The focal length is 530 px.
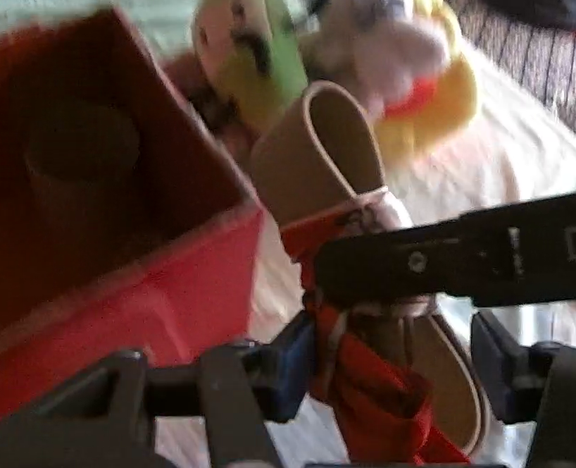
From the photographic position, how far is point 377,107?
38.0 centimetres

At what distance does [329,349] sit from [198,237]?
0.339 ft

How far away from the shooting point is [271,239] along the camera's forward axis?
1.254 feet

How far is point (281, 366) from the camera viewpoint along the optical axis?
10.9 centimetres

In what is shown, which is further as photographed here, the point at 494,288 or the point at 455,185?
the point at 455,185

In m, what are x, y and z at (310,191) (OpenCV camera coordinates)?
(0.006, -0.012, 0.142)

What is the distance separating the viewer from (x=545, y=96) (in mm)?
780

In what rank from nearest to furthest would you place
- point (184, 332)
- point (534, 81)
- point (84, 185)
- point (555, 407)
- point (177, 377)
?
1. point (555, 407)
2. point (177, 377)
3. point (184, 332)
4. point (84, 185)
5. point (534, 81)

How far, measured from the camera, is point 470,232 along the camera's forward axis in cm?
7.9

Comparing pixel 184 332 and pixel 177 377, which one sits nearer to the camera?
pixel 177 377

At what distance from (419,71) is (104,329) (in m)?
0.273

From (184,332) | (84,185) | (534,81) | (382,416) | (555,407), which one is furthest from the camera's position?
(534,81)

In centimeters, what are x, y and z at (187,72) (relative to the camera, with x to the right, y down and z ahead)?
(-8.1, -12.1, 38.8)

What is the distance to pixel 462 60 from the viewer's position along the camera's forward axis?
0.372 metres

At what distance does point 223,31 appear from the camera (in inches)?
13.75

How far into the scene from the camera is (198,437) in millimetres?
294

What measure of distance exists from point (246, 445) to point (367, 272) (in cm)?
5.1

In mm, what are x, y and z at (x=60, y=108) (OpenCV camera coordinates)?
(-165, -83, 340)

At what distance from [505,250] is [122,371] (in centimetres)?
7.3

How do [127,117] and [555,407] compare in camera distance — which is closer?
[555,407]

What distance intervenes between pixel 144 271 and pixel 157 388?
11.5 centimetres

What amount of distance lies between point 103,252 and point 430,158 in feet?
0.946

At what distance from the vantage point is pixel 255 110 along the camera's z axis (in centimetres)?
34.9
